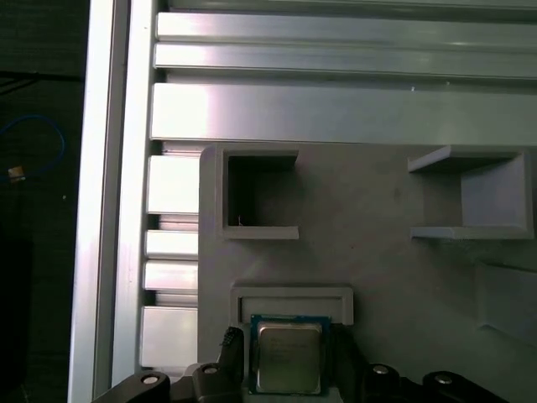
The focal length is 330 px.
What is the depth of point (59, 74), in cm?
106.0
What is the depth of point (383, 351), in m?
0.166
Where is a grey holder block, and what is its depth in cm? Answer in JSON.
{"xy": [476, 186], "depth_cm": 15.9}
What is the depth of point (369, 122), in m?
0.178
